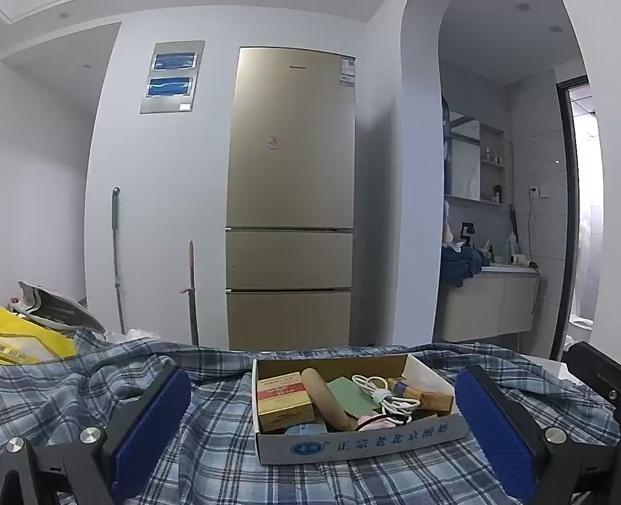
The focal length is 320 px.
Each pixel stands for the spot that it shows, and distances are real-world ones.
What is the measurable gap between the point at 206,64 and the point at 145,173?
0.747 meters

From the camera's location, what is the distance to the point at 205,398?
14.97 inches

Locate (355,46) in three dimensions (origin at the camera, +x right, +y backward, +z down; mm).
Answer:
(280, -1791, -1379)

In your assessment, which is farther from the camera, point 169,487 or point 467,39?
point 467,39

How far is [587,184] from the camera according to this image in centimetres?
179.7

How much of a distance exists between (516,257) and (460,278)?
0.712m

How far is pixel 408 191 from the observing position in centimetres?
143.3

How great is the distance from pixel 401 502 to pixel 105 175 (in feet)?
6.476

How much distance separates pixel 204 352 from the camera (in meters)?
0.438

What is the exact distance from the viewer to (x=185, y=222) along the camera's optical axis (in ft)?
5.442

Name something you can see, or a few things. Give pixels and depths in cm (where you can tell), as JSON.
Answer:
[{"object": "white coiled cable", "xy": [386, 393]}, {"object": "vanity", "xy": [489, 305], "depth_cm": 156.4}, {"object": "gold fridge", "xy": [290, 199], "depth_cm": 126.3}, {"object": "mop handle", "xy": [116, 264], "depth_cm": 158.5}, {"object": "shallow cardboard box", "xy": [360, 437], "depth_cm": 26.1}, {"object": "green sheet", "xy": [350, 393], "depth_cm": 39.4}]

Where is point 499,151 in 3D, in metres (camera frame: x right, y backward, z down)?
(1.398, -1.994, -0.782)

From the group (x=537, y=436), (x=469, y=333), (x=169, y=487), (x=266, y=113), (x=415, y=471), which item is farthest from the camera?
(x=469, y=333)

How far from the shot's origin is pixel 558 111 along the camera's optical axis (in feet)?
5.084

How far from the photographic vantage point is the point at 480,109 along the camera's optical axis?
1980mm

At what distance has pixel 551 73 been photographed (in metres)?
1.533

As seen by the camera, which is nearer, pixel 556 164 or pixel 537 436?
pixel 537 436

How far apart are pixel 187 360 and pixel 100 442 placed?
1.301 ft
